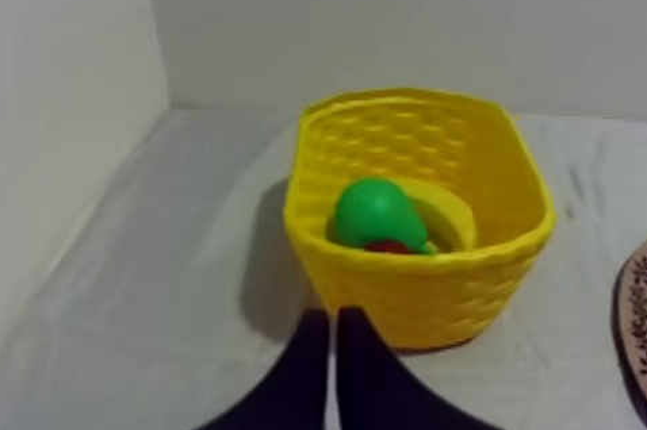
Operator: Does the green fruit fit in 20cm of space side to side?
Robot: Yes.
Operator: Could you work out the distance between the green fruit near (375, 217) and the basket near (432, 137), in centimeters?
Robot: Roughly 12.4cm.
